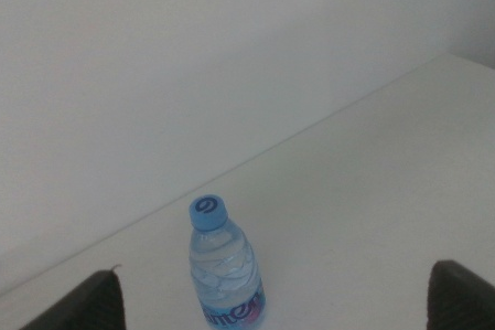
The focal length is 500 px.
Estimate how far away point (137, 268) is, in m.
0.618
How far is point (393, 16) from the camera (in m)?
0.767
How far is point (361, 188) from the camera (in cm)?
66.2
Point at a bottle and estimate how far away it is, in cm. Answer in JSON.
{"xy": [226, 275], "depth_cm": 44.7}
